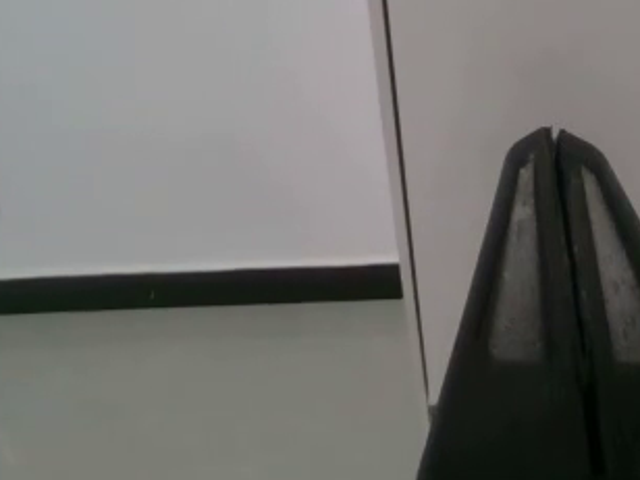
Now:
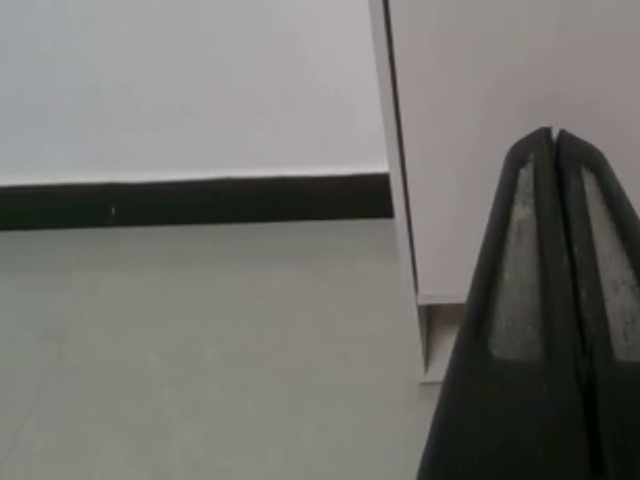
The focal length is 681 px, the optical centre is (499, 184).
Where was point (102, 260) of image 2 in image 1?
[144, 340]
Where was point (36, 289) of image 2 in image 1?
[87, 369]
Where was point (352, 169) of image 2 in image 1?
[365, 259]
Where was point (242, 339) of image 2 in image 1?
[271, 418]
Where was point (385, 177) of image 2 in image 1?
[396, 266]
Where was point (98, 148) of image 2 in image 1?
[142, 244]
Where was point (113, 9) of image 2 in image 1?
[160, 136]
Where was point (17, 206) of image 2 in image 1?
[67, 291]
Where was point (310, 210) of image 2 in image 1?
[328, 293]
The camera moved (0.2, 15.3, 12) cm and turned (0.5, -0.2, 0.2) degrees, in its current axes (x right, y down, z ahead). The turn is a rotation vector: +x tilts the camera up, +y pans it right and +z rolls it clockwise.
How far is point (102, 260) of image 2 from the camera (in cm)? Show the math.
In image 1: (144, 340)
Lens distortion: small
Without the rotation = (144, 340) rotated by (-0.5, 0.2, -0.2) degrees = (147, 347)
Parallax in y = 347 - 260 = 87 px
Pixels from centre = 347 - 184 = 163 px
Depth = (focal length * move down - pixels from centre * move ahead) / parallax = (681 * 15.3 - 163 * 12) / 87 = (10419.3 - 1956) / 87 = 8463.3 / 87 = 97.3 cm
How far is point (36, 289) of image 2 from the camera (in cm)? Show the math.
In image 1: (87, 369)
Lens distortion: small
Without the rotation = (87, 369) rotated by (-0.5, 0.2, -0.2) degrees = (90, 376)
Parallax in y = 376 - 289 = 87 px
Pixels from centre = 376 - 184 = 192 px
Depth = (focal length * move down - pixels from centre * move ahead) / parallax = (681 * 15.3 - 192 * 12) / 87 = (10419.3 - 2304) / 87 = 8115.3 / 87 = 93.3 cm
